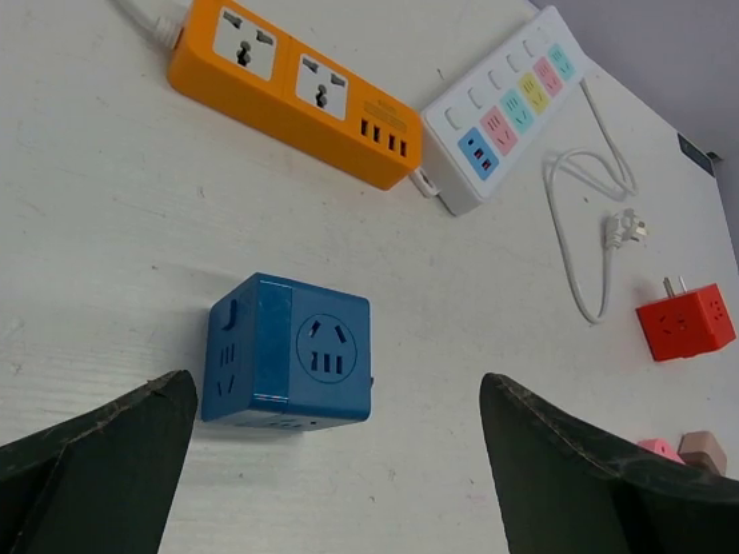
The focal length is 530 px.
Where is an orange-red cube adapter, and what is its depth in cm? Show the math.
Location: (686, 326)
Edges: (645, 332), (723, 302)
Apparent size = sqrt((723 - 645)**2 + (332 - 302)**2) = 84 px
Physical size ~ 7.8 cm
Depth = focal length * physical size / apparent size = 530 * 7.8 / 84 = 49.2 cm
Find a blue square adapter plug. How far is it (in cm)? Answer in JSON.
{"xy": [288, 341], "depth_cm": 22.3}
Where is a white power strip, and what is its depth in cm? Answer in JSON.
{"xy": [487, 119], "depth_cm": 40.4}
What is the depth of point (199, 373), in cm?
25.6
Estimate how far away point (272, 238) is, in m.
0.300
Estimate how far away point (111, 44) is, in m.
0.271
